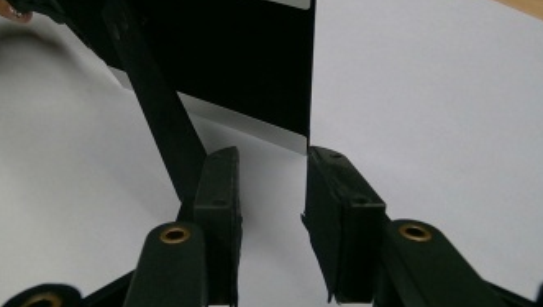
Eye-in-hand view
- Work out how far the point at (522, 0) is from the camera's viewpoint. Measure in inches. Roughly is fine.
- ~15 in
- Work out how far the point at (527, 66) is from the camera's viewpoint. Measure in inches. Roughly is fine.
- ~12 in
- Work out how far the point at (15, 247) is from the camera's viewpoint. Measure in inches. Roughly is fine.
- ~8 in
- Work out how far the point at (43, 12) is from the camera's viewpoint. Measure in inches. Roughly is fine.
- ~9 in
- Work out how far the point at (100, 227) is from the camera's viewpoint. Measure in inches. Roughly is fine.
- ~8 in
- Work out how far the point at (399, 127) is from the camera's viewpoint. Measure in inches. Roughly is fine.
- ~10 in
